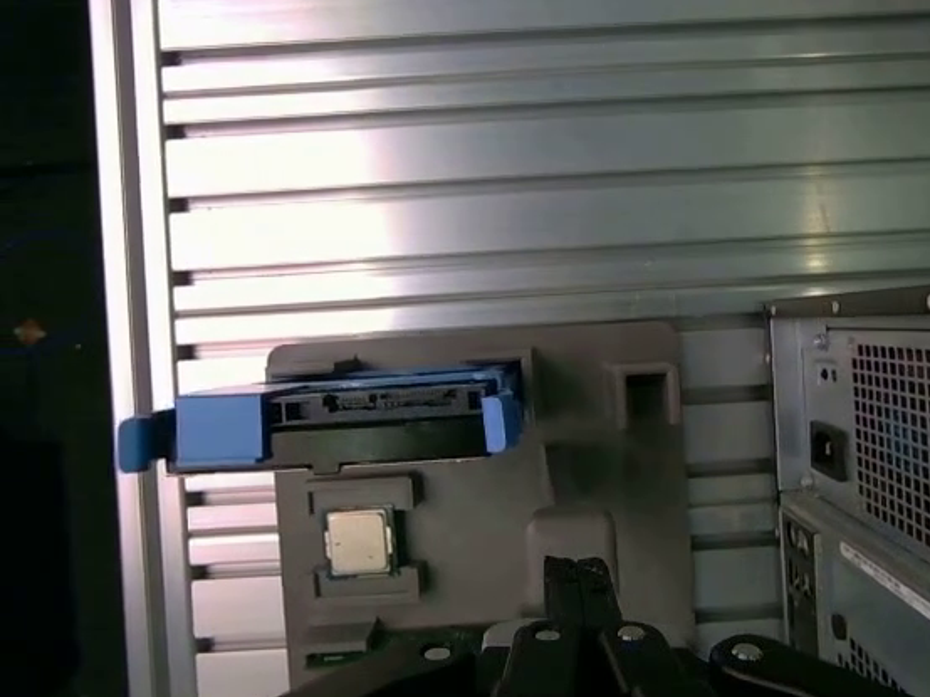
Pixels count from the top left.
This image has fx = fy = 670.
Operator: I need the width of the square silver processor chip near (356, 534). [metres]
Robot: The real width of the square silver processor chip near (356, 534) is roughly 0.033 metres.
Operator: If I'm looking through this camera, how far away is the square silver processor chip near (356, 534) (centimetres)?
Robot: In camera coordinates, the square silver processor chip near (356, 534) has a depth of 33.6 centimetres.
